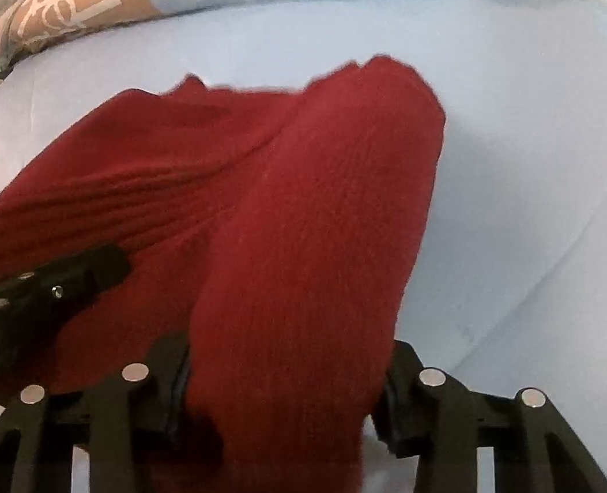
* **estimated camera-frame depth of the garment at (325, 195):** 10.3 cm
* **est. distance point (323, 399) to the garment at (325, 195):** 5.7 cm
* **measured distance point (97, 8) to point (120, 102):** 63.3 cm
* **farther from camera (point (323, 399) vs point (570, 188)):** Point (570, 188)
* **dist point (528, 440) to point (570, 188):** 24.1 cm
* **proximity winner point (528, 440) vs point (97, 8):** Point (528, 440)
